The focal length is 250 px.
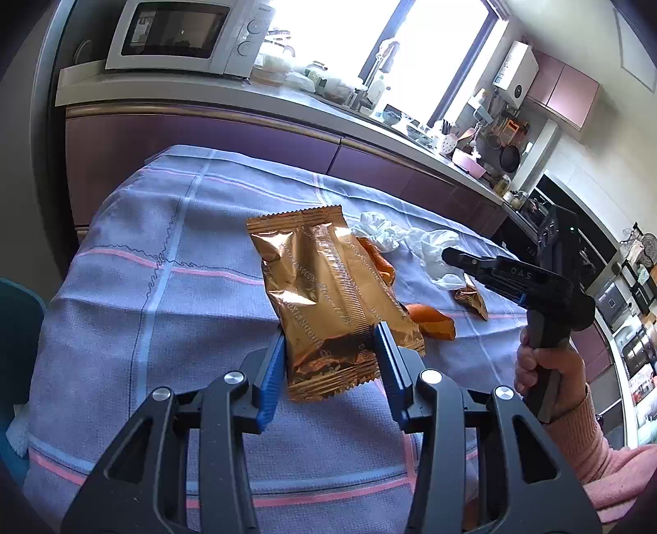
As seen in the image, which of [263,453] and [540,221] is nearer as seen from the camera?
[263,453]

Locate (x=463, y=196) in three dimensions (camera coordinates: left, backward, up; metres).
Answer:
(-0.671, -1.128, 0.347)

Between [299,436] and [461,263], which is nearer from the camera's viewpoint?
[299,436]

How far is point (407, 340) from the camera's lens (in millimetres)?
138

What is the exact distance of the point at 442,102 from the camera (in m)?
1.437

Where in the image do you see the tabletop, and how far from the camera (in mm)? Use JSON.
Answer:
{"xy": [164, 308], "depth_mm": 136}

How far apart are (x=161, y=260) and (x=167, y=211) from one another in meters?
0.055

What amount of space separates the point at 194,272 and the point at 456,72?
80.84 inches

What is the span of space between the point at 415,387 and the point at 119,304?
0.565 feet

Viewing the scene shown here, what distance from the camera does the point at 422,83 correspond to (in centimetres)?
127.6

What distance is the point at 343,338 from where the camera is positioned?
117 millimetres

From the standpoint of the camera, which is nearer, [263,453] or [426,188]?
[263,453]

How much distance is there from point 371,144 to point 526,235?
51.93 inches

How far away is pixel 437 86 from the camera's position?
132.4 cm

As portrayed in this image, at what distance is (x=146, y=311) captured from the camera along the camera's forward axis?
0.128 metres

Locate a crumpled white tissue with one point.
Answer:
[411,242]

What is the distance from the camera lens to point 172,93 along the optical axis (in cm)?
34.7

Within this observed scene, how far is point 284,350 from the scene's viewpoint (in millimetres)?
109

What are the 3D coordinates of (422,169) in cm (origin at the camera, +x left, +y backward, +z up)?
(-34.1, -85.6, 36.0)
